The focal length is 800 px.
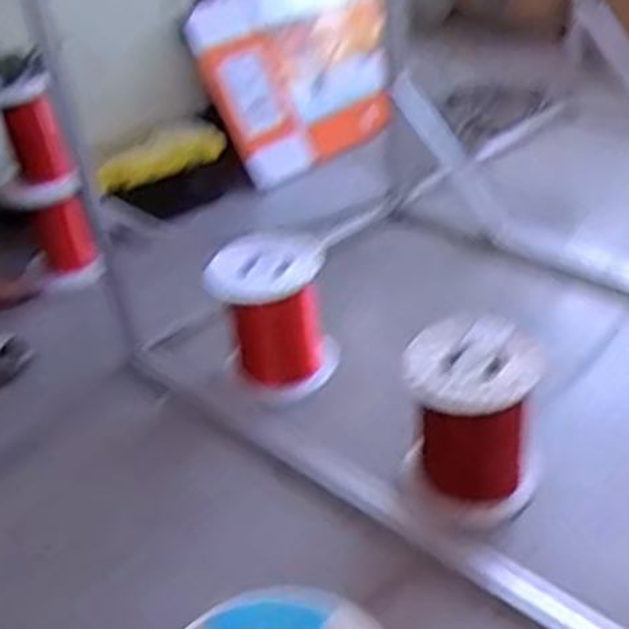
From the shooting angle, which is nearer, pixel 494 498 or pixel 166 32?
pixel 494 498

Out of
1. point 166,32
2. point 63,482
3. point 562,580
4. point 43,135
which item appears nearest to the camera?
point 562,580

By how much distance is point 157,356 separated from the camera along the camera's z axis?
1.606m

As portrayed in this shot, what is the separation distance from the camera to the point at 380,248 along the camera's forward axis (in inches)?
70.08

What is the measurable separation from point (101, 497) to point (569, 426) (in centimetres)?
78.7

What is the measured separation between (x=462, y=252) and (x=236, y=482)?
31.47 inches

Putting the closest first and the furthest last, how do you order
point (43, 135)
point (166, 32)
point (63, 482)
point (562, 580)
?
point (562, 580) < point (63, 482) < point (43, 135) < point (166, 32)

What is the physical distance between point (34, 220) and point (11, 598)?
0.970 meters

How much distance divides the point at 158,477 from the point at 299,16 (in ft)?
4.857

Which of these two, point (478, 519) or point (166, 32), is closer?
point (478, 519)

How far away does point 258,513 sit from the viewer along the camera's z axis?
4.071 feet

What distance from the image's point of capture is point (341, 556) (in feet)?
3.781

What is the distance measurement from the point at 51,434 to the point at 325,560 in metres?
0.578

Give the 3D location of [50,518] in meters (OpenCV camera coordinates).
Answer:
(-0.433, 0.335, 1.311)

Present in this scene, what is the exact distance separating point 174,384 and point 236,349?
0.135 meters

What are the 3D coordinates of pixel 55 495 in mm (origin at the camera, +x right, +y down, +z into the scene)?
(-434, 305, 1343)

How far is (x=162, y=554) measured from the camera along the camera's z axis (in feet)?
3.967

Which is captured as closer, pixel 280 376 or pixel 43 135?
pixel 280 376

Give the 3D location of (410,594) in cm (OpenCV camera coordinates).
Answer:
(13.3, 39.0, 108.3)

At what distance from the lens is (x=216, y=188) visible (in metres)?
2.116

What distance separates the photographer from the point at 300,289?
138.0 cm

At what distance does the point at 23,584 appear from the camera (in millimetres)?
1212

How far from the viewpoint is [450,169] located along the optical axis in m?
1.985
